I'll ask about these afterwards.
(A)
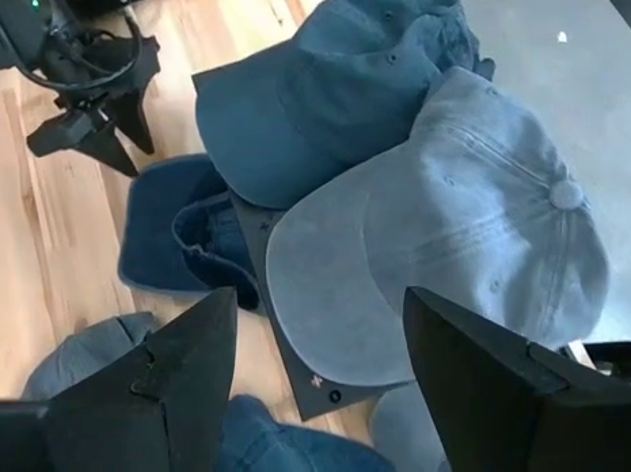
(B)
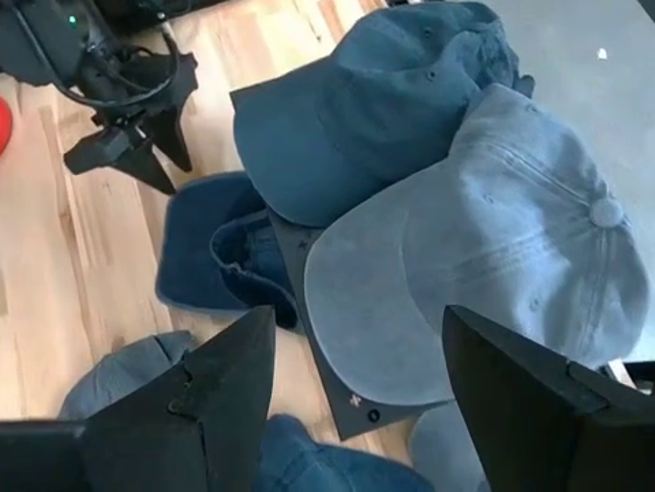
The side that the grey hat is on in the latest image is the right.
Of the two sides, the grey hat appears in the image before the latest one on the right.
